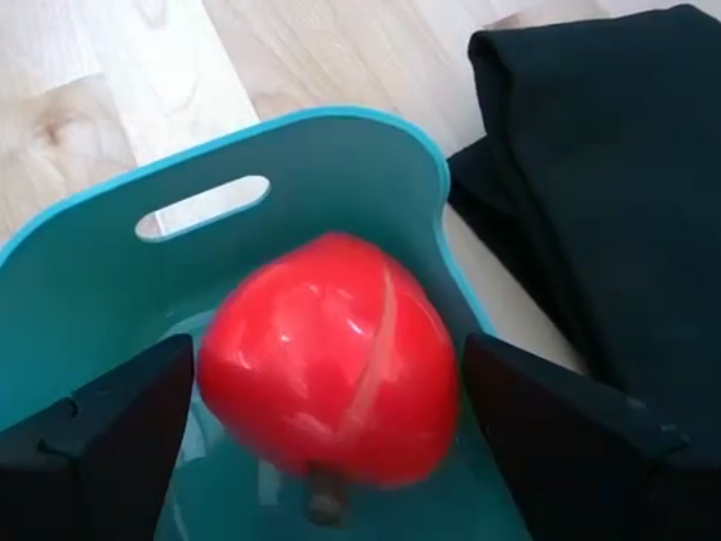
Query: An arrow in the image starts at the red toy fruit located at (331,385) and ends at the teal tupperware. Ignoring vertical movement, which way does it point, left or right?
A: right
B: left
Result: B: left
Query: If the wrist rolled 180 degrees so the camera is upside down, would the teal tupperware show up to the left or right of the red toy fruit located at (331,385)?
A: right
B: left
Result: A: right
